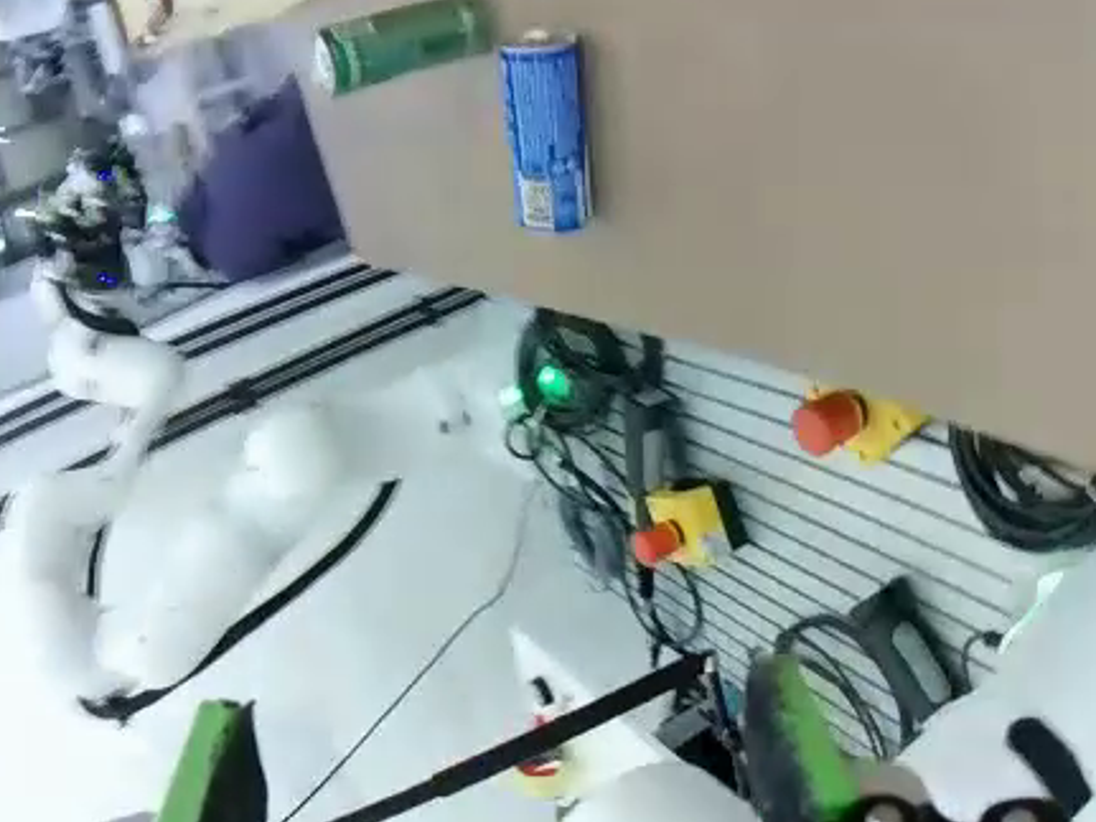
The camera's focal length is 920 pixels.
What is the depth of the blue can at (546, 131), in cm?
61.7
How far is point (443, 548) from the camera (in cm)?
187.1
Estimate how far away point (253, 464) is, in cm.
95.6
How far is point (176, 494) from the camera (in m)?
1.631
